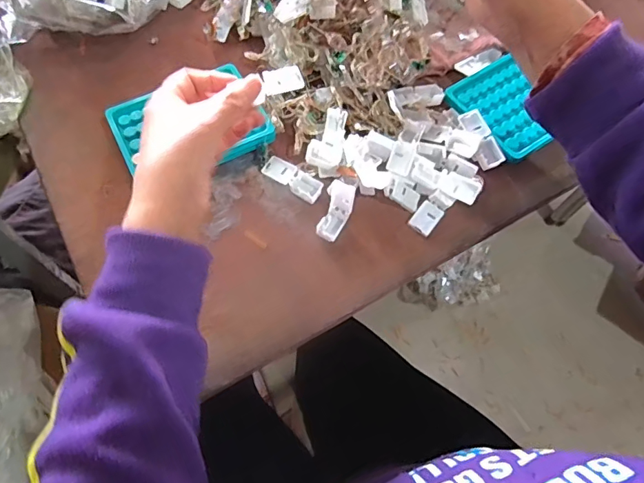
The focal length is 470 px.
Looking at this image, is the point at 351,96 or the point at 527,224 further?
the point at 527,224

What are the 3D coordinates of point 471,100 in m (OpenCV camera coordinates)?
(0.142, -0.137, 0.458)

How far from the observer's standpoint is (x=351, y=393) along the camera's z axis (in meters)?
0.605

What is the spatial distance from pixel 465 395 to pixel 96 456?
0.993m

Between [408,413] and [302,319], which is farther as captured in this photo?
[408,413]

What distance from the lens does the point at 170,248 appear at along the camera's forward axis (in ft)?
0.897

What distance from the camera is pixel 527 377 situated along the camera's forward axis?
3.786ft

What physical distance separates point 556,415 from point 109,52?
46.15 inches

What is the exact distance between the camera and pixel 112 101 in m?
0.438

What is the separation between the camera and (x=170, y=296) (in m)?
0.270

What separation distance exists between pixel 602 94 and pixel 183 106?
0.271 meters

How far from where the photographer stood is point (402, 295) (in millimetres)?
1140

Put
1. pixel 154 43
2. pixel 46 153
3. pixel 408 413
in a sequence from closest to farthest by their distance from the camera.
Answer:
pixel 46 153
pixel 154 43
pixel 408 413

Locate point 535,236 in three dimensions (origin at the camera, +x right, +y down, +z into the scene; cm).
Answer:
(46.8, -1.3, 108.5)

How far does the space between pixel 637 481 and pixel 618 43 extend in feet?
0.806

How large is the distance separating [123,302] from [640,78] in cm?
33.5

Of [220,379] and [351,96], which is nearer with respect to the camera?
[220,379]

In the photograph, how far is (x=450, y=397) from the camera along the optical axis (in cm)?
60.1

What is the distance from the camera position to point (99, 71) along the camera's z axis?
1.487 feet

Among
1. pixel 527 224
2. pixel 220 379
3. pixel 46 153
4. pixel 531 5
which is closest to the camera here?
pixel 531 5

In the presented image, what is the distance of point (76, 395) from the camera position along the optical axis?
0.245 meters

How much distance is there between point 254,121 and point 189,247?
110mm

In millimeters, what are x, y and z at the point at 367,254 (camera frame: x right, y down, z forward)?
(36, 10, 394)
